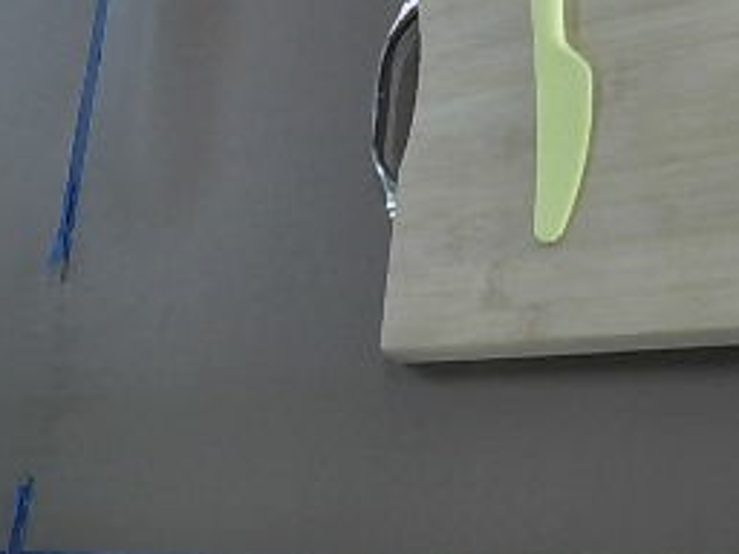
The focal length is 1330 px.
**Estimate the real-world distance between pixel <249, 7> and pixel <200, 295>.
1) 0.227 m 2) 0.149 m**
2

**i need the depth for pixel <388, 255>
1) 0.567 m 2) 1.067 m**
1

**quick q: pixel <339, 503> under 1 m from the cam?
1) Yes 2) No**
1

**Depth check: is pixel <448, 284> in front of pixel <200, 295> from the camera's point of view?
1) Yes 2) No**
1

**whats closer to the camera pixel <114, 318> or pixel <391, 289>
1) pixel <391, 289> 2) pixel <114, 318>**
1

